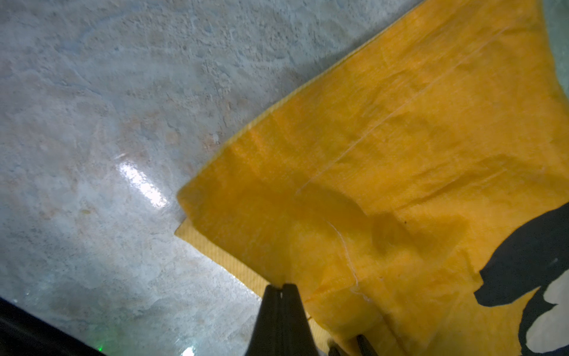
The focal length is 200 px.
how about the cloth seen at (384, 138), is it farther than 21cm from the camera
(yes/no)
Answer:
No.
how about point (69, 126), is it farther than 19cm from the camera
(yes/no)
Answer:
No.
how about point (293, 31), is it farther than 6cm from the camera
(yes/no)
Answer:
Yes.
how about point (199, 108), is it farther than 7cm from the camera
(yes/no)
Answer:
Yes.
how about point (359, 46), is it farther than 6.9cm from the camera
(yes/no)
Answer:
Yes.
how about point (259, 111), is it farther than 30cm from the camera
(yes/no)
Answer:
No.
